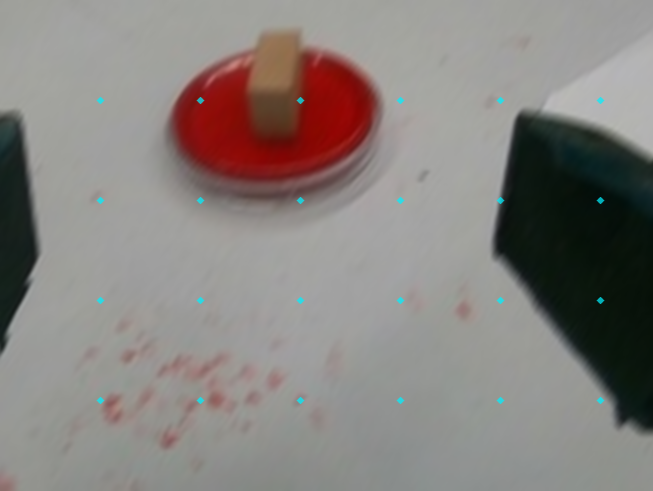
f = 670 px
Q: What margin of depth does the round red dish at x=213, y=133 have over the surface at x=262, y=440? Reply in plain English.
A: The round red dish at x=213, y=133 is farther from the camera than the surface at x=262, y=440 by 6.1 cm.
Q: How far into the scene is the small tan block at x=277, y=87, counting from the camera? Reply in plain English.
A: The small tan block at x=277, y=87 has a depth from the camera of 21.9 cm.
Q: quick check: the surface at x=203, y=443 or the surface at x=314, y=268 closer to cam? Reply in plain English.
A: The nearer to the camera, of the surface at x=203, y=443 and the surface at x=314, y=268, is the surface at x=203, y=443.
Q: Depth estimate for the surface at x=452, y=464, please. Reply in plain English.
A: The surface at x=452, y=464 lies at roughly 17.6 cm from the camera.
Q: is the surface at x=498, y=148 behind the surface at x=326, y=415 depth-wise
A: yes
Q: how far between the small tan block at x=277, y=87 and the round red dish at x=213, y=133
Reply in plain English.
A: The real-world distance between the small tan block at x=277, y=87 and the round red dish at x=213, y=133 is approximately 3.6 cm.
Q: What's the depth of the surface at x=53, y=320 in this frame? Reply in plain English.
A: The surface at x=53, y=320 appears at a camera distance of 20.6 cm.
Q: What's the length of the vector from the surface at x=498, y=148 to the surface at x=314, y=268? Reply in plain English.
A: The direct distance between the surface at x=498, y=148 and the surface at x=314, y=268 works out to 8.4 cm.
